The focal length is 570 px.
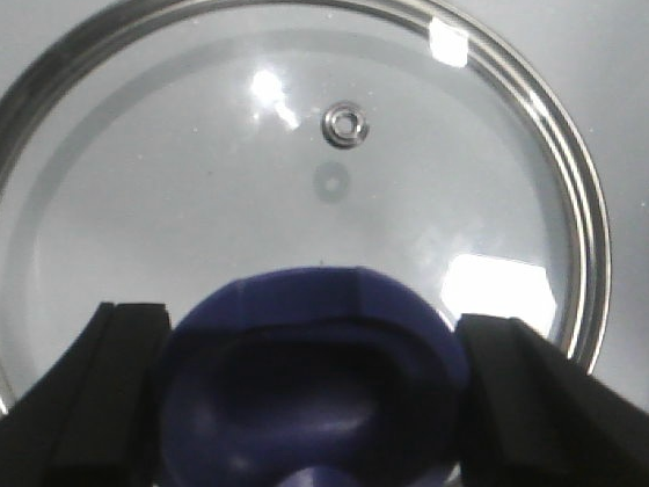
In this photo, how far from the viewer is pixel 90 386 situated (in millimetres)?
84

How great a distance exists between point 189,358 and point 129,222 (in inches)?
3.96

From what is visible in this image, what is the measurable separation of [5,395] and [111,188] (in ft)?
0.23

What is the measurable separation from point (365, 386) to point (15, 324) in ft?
0.46

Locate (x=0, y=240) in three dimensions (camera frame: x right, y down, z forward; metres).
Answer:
(-0.101, -0.001, 0.176)

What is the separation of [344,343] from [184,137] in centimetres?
10.6

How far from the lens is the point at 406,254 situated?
0.19m

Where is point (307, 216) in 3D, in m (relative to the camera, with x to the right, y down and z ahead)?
(-0.005, -0.009, 0.181)

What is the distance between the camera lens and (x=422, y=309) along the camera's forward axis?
0.09 meters

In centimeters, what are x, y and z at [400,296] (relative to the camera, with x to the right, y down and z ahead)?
(1.2, 0.8, 8.9)

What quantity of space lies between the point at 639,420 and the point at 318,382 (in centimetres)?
4.5

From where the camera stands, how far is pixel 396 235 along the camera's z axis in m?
0.19

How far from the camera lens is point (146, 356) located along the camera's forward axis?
0.298 feet

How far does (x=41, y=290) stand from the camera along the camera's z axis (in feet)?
0.59

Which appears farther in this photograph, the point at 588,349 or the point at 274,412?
the point at 588,349

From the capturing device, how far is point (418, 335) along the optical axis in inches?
3.47

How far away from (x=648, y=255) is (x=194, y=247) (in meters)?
0.15

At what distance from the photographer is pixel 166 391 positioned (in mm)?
89

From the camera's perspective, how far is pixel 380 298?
0.09m

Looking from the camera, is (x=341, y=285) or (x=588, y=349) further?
(x=588, y=349)

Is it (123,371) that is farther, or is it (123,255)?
(123,255)
